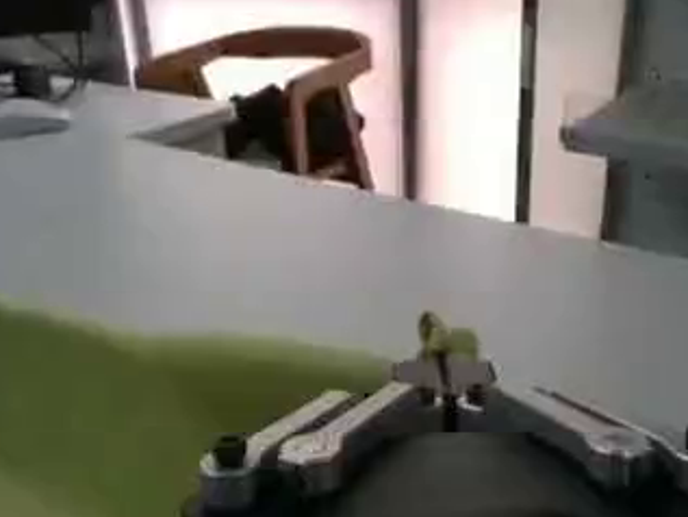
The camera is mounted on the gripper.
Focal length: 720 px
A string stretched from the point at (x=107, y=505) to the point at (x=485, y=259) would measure 0.31 m.
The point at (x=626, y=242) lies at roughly 1.43 m from the camera.
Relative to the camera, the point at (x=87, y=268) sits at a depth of 0.57 m.
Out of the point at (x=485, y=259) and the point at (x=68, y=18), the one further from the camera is the point at (x=68, y=18).
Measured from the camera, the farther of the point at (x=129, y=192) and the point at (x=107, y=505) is the point at (x=129, y=192).
